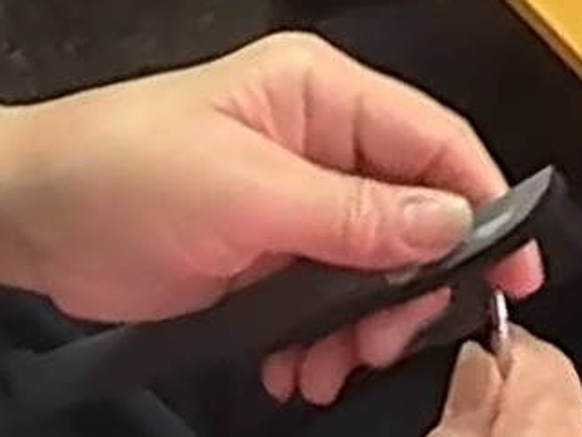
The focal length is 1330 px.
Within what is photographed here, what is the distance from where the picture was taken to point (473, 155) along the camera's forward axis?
329 millimetres

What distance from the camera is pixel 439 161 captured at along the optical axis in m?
0.329

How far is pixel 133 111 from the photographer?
1.033 ft

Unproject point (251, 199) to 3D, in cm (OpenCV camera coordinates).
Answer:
(-0.9, -0.4, 30.9)

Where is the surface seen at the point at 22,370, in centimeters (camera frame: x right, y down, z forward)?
(-8.1, 4.6, 39.6)

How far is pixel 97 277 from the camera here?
334 mm

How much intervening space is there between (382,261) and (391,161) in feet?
0.083

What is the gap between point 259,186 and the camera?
0.310 meters

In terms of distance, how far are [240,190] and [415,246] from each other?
46 millimetres

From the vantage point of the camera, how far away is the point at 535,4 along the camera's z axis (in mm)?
463

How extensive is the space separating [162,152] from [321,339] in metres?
0.071

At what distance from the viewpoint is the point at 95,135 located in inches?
12.29

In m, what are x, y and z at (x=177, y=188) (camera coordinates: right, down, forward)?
(-0.026, -0.007, 0.304)

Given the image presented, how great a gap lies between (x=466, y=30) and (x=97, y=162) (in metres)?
0.418

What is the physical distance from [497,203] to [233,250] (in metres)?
0.065

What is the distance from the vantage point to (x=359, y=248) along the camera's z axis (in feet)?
1.048

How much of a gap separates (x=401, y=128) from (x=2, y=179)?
98mm

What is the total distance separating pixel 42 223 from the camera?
0.316 metres
